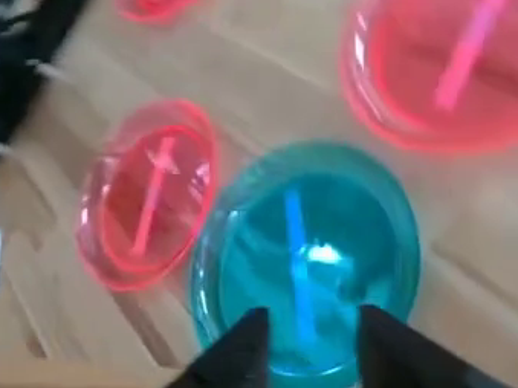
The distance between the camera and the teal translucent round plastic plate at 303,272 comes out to 30.3 cm.
